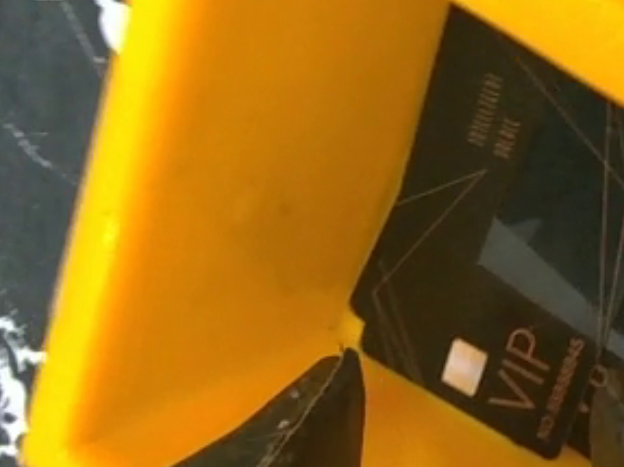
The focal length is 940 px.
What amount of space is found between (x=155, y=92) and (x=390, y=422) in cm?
9.6

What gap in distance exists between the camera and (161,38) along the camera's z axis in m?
0.14

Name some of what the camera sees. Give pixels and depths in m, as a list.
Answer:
- black VIP card (538, 255): 0.189 m

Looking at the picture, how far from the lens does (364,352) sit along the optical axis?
0.724 feet

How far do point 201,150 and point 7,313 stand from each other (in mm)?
184

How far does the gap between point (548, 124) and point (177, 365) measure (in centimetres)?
8.5

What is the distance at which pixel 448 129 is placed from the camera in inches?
7.70

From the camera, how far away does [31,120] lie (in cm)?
29.0

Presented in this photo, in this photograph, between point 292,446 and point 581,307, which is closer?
point 292,446

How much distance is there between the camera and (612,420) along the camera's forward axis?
0.397 feet

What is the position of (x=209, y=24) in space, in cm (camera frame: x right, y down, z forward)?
(-1.4, -3.0, 14.0)

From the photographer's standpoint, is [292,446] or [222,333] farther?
[222,333]

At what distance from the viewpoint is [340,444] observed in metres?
0.13

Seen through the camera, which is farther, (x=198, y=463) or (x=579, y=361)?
(x=579, y=361)

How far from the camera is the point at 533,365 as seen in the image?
0.19 meters

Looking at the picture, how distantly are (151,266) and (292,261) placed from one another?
1.54 inches

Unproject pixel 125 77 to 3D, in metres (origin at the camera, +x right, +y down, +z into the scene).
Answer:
(-0.026, -0.022, 0.143)

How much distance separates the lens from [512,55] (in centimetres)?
18.4
